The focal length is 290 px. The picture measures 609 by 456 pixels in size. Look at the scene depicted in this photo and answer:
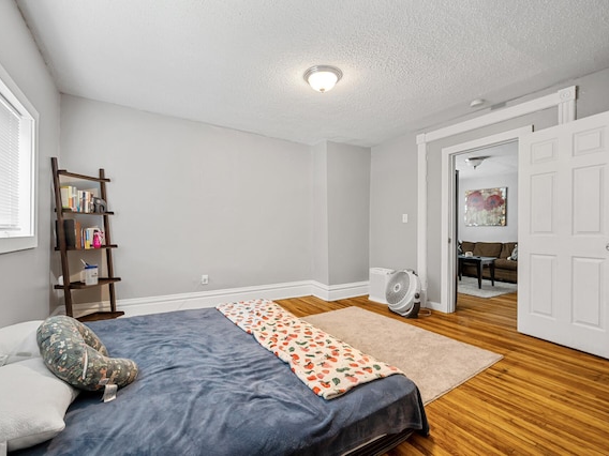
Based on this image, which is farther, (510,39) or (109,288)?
(109,288)

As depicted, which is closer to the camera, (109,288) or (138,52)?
(138,52)

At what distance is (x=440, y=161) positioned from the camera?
3.82 meters

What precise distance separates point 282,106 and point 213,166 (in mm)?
1251

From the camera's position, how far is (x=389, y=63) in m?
2.45

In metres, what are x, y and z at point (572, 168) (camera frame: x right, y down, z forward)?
(2.39, -0.53, 2.61)

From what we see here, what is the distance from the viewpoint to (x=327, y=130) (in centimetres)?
402

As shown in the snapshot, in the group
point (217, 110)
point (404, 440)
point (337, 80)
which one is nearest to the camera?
point (404, 440)

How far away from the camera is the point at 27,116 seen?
211 centimetres

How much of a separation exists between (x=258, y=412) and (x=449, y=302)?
335 centimetres

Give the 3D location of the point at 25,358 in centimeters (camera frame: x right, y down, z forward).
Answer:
(-121, 57, 125)

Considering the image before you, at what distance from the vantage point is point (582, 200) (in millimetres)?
2555

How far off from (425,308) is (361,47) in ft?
10.5

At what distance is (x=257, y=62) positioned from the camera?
2428 millimetres

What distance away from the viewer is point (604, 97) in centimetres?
253

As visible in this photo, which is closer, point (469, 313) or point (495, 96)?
point (495, 96)

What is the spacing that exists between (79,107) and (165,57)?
1.47m

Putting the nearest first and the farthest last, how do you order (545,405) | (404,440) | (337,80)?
(404,440)
(545,405)
(337,80)

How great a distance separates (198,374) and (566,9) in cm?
306

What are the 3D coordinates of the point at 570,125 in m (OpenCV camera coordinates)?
(2.37, -0.91, 2.61)

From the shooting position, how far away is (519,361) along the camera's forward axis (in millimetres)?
2374

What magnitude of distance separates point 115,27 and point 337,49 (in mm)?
1595

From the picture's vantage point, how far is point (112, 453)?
88 cm
